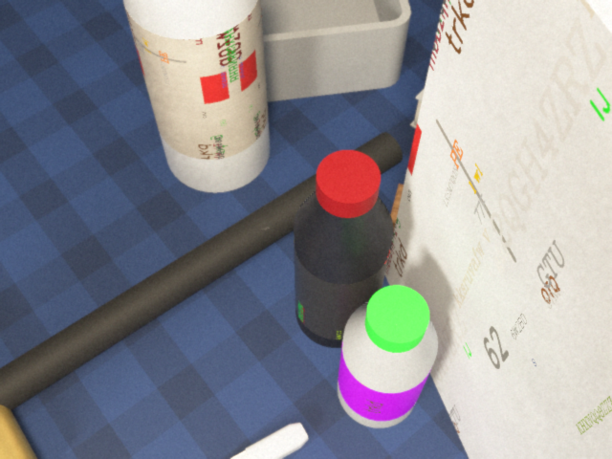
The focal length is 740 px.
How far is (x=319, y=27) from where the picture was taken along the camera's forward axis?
60.0 centimetres

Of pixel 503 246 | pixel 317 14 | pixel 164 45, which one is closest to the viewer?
pixel 503 246

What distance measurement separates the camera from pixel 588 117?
0.713 ft

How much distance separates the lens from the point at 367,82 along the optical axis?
0.564 m

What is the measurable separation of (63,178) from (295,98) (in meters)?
0.181

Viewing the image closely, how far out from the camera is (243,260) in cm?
48.2

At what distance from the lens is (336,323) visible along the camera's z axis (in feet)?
1.416

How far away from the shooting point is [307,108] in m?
0.562

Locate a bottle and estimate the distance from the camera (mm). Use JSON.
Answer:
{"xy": [386, 357], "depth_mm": 363}

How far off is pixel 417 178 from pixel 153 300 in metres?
0.185

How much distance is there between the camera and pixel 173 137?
479mm

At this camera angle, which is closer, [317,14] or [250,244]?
[250,244]

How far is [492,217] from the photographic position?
0.990 feet

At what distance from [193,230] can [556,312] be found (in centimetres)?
29.1

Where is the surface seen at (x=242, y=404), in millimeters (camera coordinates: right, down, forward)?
(-38, 106, 448)

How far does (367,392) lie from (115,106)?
30.5 cm

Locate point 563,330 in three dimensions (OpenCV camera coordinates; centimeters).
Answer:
(9.5, 3.7, 27.2)

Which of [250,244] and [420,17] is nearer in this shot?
[250,244]
